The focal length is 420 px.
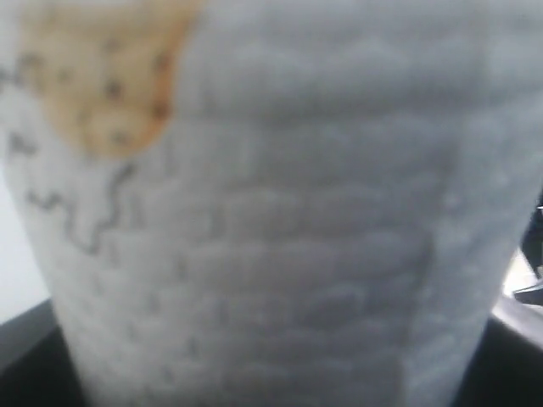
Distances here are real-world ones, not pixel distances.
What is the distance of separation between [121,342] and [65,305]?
0.012 m

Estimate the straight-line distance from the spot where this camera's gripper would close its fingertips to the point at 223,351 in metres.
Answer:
0.062

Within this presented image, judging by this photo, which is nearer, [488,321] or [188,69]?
[188,69]

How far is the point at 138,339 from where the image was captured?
0.199ft

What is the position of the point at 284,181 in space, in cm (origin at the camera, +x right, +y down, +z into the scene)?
(0.2, 0.0, 5.0)

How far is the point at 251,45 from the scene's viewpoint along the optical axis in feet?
0.149

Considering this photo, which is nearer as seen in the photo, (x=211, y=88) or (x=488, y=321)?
(x=211, y=88)

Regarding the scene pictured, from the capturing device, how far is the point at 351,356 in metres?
0.062

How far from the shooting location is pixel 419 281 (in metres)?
0.058

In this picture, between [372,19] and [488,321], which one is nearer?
[372,19]

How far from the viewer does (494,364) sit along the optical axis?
0.224 feet

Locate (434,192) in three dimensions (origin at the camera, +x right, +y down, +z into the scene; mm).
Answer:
(21, 1, 53)

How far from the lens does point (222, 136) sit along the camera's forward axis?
0.049 metres

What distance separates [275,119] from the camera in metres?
0.047

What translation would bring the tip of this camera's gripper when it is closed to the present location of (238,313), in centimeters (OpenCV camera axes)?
(-0.6, -1.4, -6.3)

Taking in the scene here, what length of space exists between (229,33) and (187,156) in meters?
0.015

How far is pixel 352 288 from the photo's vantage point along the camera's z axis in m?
0.056

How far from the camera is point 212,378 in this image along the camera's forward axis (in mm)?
56

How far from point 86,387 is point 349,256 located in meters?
0.052

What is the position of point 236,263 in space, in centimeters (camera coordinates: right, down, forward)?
(-0.4, 1.0, 5.4)

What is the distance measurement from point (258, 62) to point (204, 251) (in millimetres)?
25

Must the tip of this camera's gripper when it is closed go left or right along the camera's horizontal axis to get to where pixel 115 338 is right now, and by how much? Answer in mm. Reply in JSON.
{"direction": "left", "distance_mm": 24}
